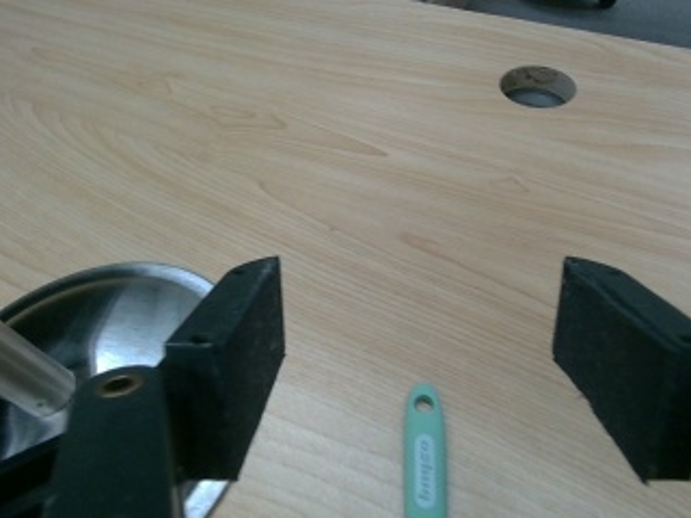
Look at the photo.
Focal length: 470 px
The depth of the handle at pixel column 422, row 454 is 6.6 inches.
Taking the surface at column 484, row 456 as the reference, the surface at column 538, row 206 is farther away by 2.8 inches.
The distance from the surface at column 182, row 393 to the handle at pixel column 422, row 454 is 4.7 inches.
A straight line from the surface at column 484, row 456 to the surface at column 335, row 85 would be 10.1 inches long.
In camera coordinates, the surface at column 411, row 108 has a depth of 11.9 inches.
